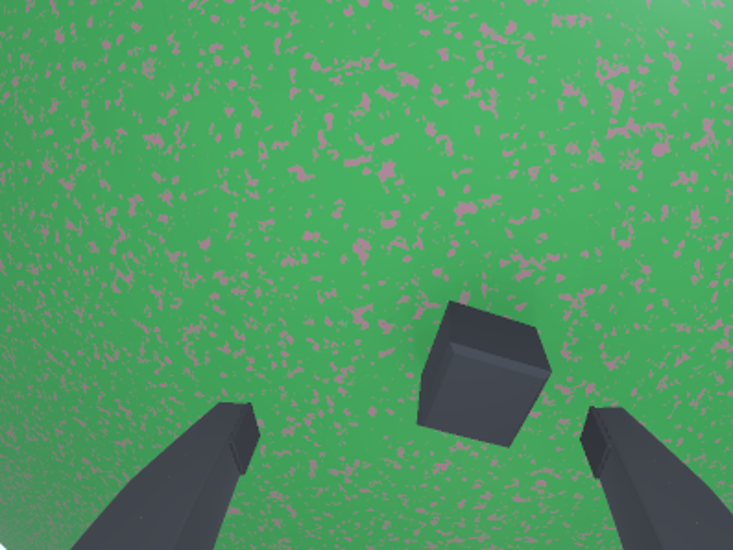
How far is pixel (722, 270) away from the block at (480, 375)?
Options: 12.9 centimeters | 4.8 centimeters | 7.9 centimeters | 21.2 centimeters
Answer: 7.9 centimeters
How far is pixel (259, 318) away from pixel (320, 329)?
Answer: 1.8 centimeters
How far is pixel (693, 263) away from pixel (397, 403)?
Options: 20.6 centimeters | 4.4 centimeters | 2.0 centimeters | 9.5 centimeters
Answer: 9.5 centimeters
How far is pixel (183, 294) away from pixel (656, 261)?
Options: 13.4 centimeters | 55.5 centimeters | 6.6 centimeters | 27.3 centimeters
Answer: 13.4 centimeters
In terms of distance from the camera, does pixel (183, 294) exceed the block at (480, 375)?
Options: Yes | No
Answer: Yes
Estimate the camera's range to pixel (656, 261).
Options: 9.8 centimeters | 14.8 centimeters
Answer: 9.8 centimeters
